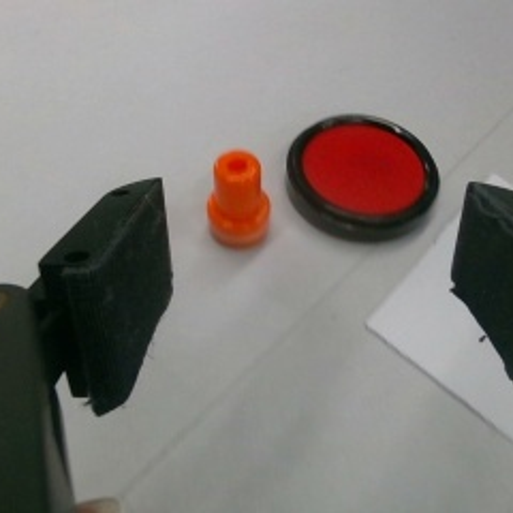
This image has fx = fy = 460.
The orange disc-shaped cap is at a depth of 17.9 centimeters.
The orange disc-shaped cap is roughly 2.3 centimeters across.
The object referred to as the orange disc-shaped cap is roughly 3.6 centimeters long.
